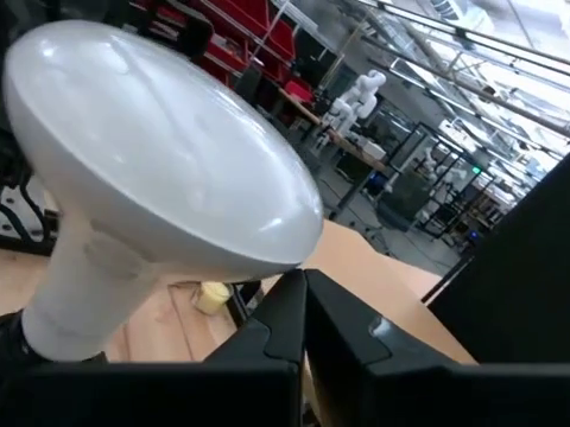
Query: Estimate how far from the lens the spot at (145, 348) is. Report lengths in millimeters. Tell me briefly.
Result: Estimated at 441 mm.
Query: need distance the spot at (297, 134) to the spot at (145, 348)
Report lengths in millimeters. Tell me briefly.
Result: It comes to 3601 mm.
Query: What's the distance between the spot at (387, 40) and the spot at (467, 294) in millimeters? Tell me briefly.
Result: They're about 4914 mm apart.
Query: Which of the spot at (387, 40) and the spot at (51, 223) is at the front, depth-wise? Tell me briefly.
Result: That would be the spot at (51, 223).
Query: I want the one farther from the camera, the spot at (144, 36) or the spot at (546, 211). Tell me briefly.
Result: The spot at (546, 211) is the more distant one.
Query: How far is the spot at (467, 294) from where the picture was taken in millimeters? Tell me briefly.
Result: The camera is 1222 mm from the spot at (467, 294).
